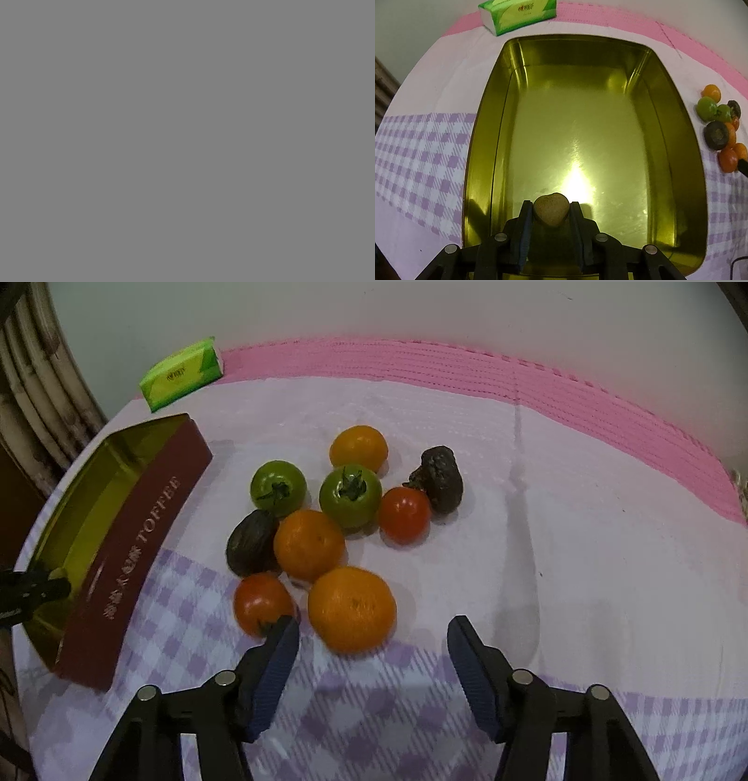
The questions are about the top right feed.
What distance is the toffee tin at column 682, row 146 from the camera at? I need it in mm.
116 mm
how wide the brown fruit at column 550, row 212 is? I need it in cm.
2.4 cm
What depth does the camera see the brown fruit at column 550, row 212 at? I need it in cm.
11.1 cm
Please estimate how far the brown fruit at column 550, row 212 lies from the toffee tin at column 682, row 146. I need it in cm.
13.0 cm
